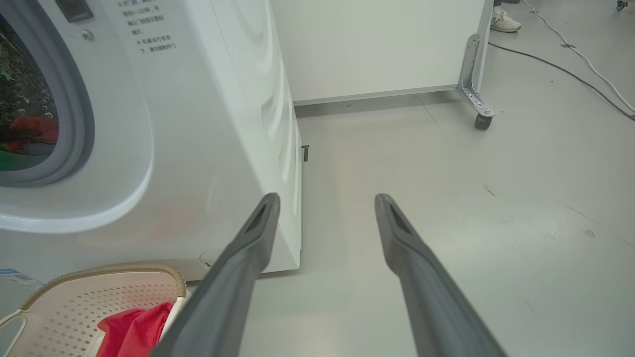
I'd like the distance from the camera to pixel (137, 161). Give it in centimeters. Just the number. 26.9
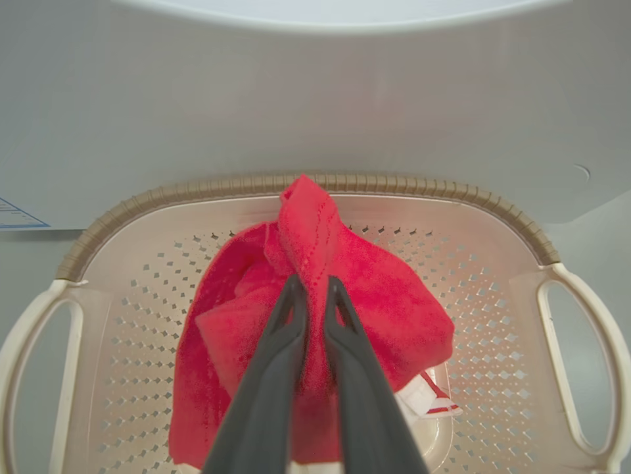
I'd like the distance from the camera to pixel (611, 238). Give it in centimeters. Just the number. 37.9
